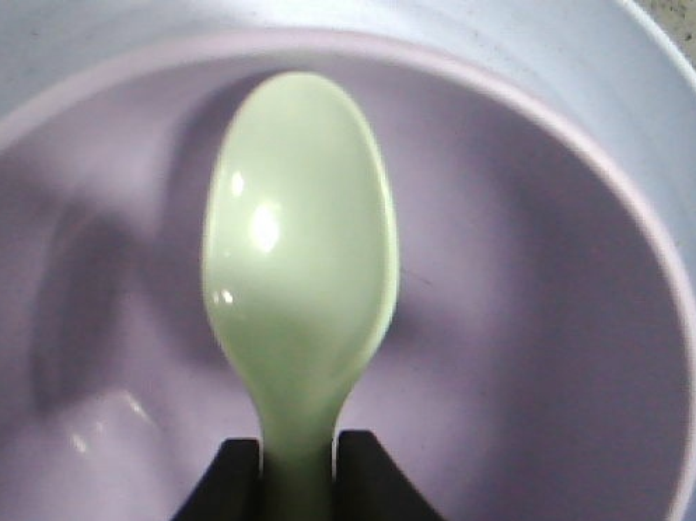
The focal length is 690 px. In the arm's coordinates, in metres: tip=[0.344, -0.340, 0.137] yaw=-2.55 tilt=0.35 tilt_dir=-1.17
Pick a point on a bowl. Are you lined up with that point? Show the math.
Bowl: pixel (52, 392)
Going straight down, the gripper lands at: (295, 476)
Gap right in the picture: about -0.053 m
Gap up in the picture: about 0.008 m
Picture right, in the arm's axes = (cos(yaw), sin(yaw)) = (cos(-2.55), sin(-2.55)) = (-0.830, -0.558)
Picture up, in the arm's axes = (-sin(yaw), cos(yaw)) = (0.558, -0.830)
Move = gap right * picture right + gap up * picture up = -0.053 * (-0.830, -0.558) + 0.008 * (0.558, -0.830) = (0.048, 0.023) m
Goal = tip + move = (0.344, -0.340) + (0.048, 0.023) = (0.392, -0.317) m
Length of the move = sqrt(0.048^2 + 0.023^2) = 0.053 m
Lined up (within 0.02 m)? 0.053 >= 0.02, so no
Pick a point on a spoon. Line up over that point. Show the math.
Spoon: pixel (301, 265)
Going straight down, the gripper lands at: (295, 476)
Gap right in the picture: about 0.001 m
Gap up in the picture: about 0.037 m
Picture right, in the arm's axes = (cos(yaw), sin(yaw)) = (cos(-2.55), sin(-2.55)) = (-0.830, -0.558)
Picture up, in the arm's axes = (-sin(yaw), cos(yaw)) = (0.558, -0.830)
Move = gap right * picture right + gap up * picture up = 0.001 * (-0.830, -0.558) + 0.037 * (0.558, -0.830) = (0.020, -0.031) m
Goal = tip + move = (0.344, -0.340) + (0.020, -0.031) = (0.364, -0.371) m
Length of the move = sqrt(0.020^2 + (-0.031)^2) = 0.037 m
Already lined up (within 0.02 m)? 0.037 >= 0.02, so no
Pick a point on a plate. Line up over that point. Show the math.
Plate: pixel (594, 59)
Going straight down, the gripper lands at: (295, 476)
Gap right in the picture: about 0.073 m
Gap up in the picture: about 0.087 m
Picture right, in the arm's axes = (cos(yaw), sin(yaw)) = (cos(-2.55), sin(-2.55)) = (-0.830, -0.558)
Picture up, in the arm's axes = (-sin(yaw), cos(yaw)) = (0.558, -0.830)
Move = gap right * picture right + gap up * picture up = 0.073 * (-0.830, -0.558) + 0.087 * (0.558, -0.830) = (-0.012, -0.113) m
Goal = tip + move = (0.344, -0.340) + (-0.012, -0.113) = (0.332, -0.453) m
Length of the move = sqrt((-0.012)^2 + (-0.113)^2) = 0.114 m
Already lined up (within 0.02 m)? 0.114 >= 0.02, so no
